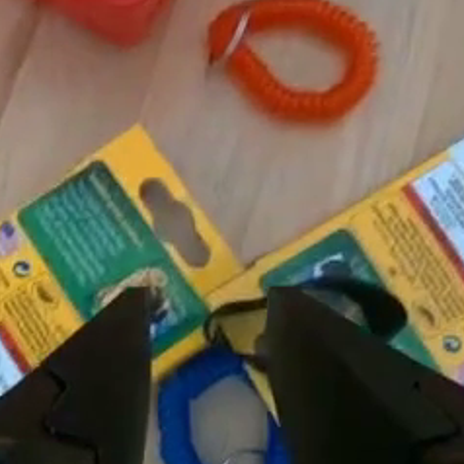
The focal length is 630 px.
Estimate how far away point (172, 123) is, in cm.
22.0
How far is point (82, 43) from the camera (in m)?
0.229
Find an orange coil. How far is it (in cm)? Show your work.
Position in the image: (301, 12)
Opposite edges: (211, 57), (377, 57)
Apparent size = 377 - 211 = 166 px
Real size: about 5.6 cm
Depth = focal length * real size / apparent size = 630 * 5.6 / 166 = 21.3 cm
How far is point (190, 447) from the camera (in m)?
0.192
